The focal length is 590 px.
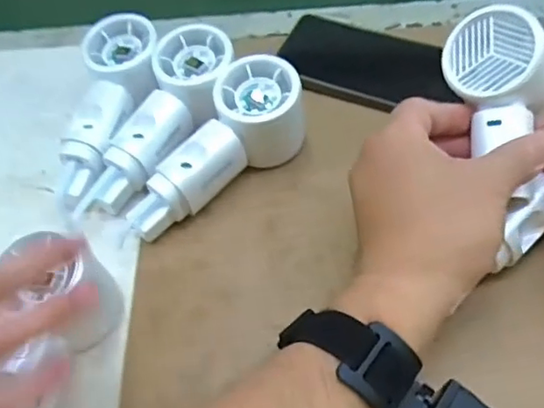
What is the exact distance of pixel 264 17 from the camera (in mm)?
539

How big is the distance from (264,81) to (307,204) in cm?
8.9

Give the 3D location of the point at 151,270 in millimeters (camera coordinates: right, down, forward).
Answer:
(-78, 43, 382)

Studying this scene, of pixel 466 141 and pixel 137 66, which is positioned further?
pixel 137 66

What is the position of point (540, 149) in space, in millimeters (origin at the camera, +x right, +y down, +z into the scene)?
(148, -30, 333)

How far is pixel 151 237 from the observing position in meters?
0.39

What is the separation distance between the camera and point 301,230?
0.39 m

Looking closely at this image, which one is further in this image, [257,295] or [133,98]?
[133,98]

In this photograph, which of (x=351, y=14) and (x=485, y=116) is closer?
(x=485, y=116)

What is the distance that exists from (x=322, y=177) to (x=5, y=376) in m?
0.24

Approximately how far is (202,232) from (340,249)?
93 millimetres

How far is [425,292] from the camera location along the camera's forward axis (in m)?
0.28

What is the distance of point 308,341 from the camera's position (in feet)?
0.93

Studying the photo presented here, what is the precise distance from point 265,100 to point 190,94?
0.06m

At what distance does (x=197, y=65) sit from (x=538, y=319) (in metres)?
0.28

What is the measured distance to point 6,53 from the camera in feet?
1.73

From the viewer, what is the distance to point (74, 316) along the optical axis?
0.27 metres

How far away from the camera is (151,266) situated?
0.38 metres

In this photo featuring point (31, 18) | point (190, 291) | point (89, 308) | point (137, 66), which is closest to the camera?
point (89, 308)

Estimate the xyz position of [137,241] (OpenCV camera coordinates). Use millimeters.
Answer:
(-91, 25, 399)

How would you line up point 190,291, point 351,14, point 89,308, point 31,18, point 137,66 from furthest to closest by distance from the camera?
1. point 31,18
2. point 351,14
3. point 137,66
4. point 190,291
5. point 89,308

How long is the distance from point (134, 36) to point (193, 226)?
0.523ft

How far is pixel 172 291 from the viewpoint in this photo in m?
0.37
